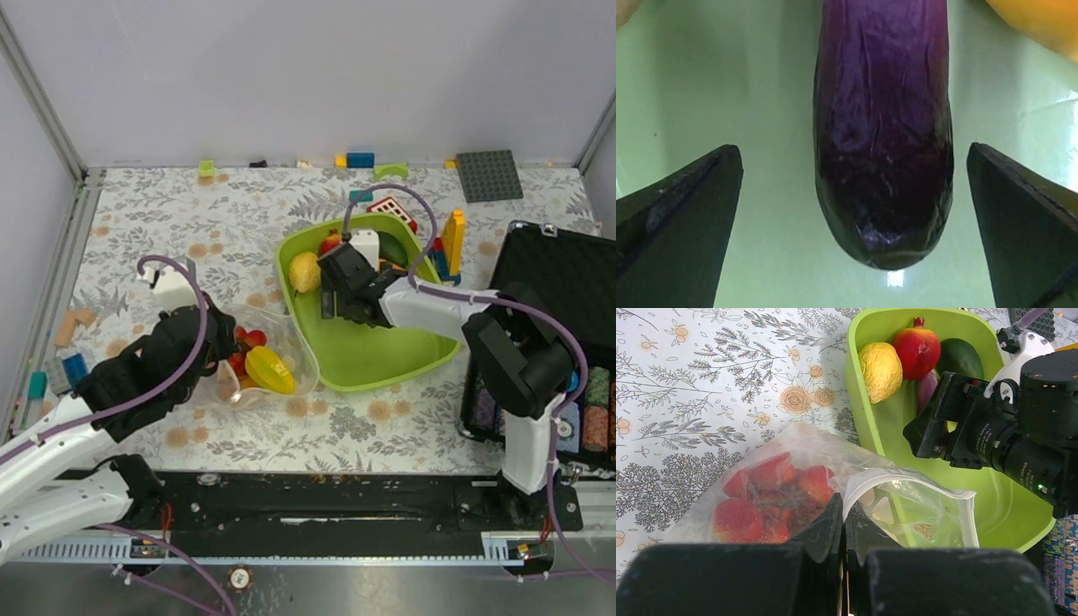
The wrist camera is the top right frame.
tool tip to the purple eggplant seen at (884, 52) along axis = 0.007 m.
